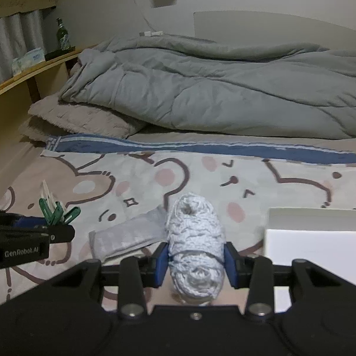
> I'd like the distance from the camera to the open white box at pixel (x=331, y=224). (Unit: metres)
0.299
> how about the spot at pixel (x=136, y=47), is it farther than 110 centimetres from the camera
No.
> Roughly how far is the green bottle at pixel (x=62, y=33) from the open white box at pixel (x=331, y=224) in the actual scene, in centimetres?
152.5
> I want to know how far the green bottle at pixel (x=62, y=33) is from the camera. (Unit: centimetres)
96.6
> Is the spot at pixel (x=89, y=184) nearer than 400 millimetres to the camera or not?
No.
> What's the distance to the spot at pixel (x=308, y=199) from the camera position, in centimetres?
37.9
